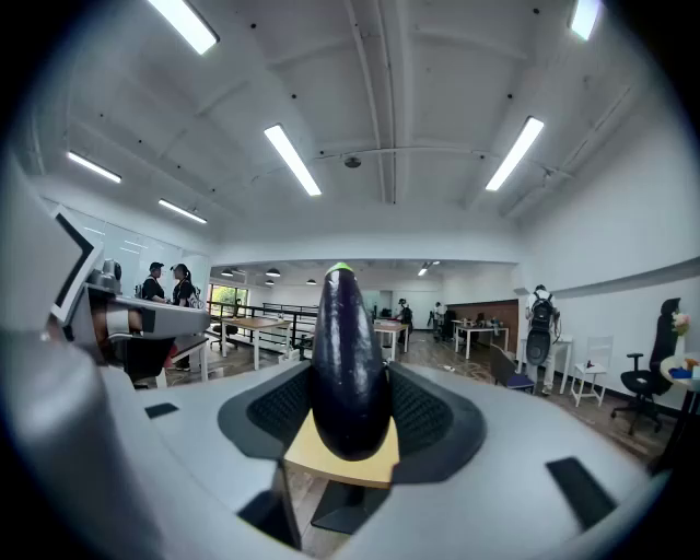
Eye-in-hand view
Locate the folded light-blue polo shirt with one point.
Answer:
I can't tell, because I don't see any folded light-blue polo shirt.
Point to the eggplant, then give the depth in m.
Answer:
x=348, y=372, 0.08 metres
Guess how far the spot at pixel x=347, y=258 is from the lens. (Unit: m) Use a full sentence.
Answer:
From the viewpoint of this photo, the spot at pixel x=347, y=258 is 3.47 metres away.
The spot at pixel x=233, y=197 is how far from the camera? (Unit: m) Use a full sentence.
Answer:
The depth at the spot at pixel x=233, y=197 is 3.52 metres.
